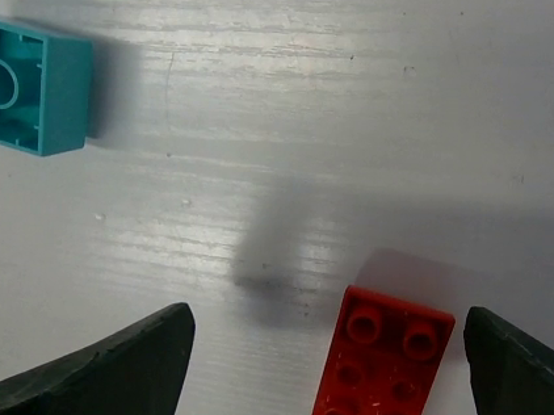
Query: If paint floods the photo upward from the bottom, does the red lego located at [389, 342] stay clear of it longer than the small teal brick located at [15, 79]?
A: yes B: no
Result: B: no
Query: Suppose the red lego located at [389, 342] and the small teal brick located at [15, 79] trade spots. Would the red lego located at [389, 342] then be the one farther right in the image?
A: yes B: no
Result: B: no
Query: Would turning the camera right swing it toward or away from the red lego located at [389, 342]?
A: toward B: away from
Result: A: toward
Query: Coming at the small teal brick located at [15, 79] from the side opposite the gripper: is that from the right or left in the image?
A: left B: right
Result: A: left
